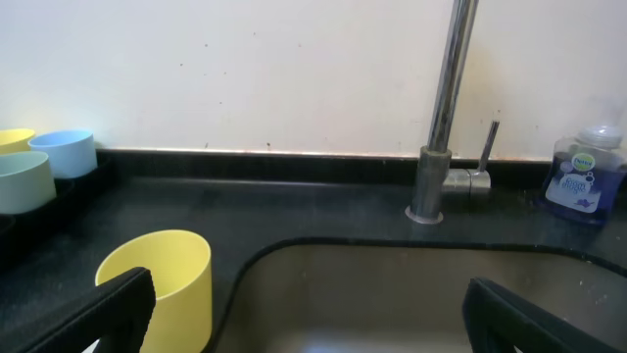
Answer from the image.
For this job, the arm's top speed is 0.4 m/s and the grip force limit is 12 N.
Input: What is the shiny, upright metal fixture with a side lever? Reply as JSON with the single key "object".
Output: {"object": "faucet"}
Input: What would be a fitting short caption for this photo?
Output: Pastel cups beside a dark sink
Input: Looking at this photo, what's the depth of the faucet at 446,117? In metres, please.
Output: 0.363 meters
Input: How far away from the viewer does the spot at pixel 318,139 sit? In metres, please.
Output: 0.488 meters
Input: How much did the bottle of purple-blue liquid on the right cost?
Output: Can't tell from the photo
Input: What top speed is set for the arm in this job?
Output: The arm's top speed is set to 0.4 m/s.
